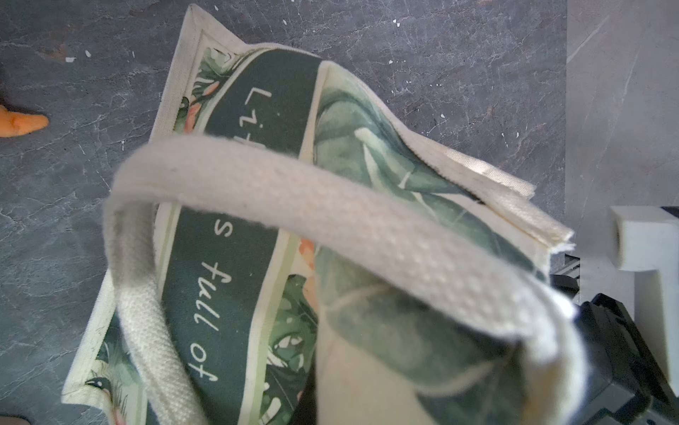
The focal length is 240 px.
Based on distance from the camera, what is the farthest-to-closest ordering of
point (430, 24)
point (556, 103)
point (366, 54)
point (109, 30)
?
point (556, 103), point (430, 24), point (366, 54), point (109, 30)

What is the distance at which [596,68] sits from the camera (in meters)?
0.525

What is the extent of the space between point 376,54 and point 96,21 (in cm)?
29.8

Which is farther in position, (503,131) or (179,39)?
(503,131)

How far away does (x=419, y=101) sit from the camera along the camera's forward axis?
36.7cm

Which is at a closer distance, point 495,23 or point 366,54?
point 366,54

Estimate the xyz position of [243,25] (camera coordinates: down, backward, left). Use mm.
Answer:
(-186, -262, 104)

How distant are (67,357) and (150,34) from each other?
30.2cm

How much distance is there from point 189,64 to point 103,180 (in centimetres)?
13.5

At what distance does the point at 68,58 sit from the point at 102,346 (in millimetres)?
250

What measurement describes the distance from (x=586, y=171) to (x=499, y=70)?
15.03 inches

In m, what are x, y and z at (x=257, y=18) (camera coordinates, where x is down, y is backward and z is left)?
(-0.196, -0.266, 0.091)

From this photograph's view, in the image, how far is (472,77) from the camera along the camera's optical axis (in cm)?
40.8

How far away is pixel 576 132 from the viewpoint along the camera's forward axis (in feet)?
1.844

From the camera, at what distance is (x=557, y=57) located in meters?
0.503

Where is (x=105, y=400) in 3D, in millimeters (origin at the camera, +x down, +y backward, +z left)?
(170, -221, 217)

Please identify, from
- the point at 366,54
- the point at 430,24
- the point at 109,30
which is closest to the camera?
the point at 109,30

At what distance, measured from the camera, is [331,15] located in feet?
0.984

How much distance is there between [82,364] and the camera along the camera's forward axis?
0.225 meters

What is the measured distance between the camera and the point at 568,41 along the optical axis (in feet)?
1.695

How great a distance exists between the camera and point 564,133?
0.542 metres

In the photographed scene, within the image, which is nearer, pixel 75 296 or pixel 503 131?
pixel 75 296

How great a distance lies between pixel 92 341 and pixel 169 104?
22.8 cm
